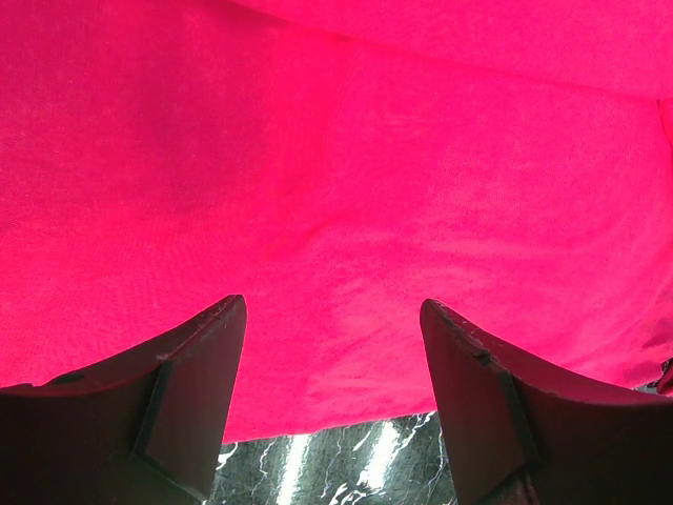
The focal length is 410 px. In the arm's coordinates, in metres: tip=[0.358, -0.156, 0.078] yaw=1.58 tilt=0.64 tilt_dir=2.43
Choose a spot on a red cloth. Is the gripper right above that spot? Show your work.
Red cloth: at (344, 162)
Where the gripper would land: (277, 249)
Offset right in the picture ≈ 0.034 m
Offset up in the picture ≈ 0.041 m
Picture right, in the arm's axes = (cos(yaw), sin(yaw)) = (cos(1.58), sin(1.58)) = (-0.009, 1.000)
Picture up, in the arm's axes = (-sin(yaw), cos(yaw)) = (-1.000, -0.009)
Move = offset right * picture right + offset up * picture up = 0.034 * (-0.009, 1.000) + 0.041 * (-1.000, -0.009) = (-0.041, 0.034) m
New position = tip + move = (0.358, -0.156) + (-0.041, 0.034) = (0.317, -0.122) m
Distance to move = sqrt((-0.041)^2 + 0.034^2) = 0.053 m
Lined up (within 0.02 m)? 0.053 >= 0.02, so no
